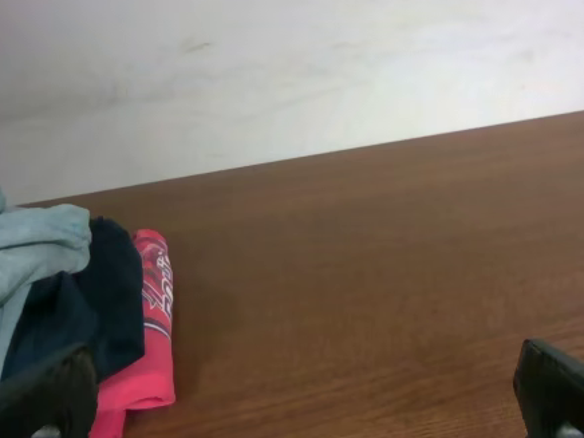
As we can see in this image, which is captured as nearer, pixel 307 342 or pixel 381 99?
pixel 307 342

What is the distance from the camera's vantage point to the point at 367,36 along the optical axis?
54.8 centimetres

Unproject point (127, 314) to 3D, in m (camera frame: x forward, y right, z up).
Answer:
(0.286, -0.106, -0.061)

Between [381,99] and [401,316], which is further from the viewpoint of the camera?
[381,99]

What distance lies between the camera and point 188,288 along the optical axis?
398mm

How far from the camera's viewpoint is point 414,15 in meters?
0.54

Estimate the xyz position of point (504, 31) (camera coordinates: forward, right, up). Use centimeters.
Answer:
(56.0, 28.3, 25.0)

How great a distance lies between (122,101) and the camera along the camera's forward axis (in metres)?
0.56

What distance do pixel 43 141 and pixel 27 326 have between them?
0.40 metres

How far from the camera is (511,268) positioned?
14.07 inches

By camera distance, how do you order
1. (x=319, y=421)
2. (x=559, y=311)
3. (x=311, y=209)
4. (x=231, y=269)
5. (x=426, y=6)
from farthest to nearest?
(x=426, y=6) → (x=311, y=209) → (x=231, y=269) → (x=559, y=311) → (x=319, y=421)

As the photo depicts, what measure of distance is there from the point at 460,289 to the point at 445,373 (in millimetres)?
84

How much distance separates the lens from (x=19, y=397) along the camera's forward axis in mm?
74

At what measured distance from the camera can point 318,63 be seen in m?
0.56

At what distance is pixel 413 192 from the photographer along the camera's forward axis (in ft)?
1.61

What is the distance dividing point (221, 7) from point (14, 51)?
0.827 ft

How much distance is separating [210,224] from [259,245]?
0.08 metres

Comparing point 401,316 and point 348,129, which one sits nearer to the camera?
point 401,316

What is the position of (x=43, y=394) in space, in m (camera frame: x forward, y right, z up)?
(0.079, -0.044, -0.031)

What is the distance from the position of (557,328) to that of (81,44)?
0.57m

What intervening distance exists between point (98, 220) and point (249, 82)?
0.905 feet

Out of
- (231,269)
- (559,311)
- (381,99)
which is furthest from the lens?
(381,99)

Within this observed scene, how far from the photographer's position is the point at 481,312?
1.058ft
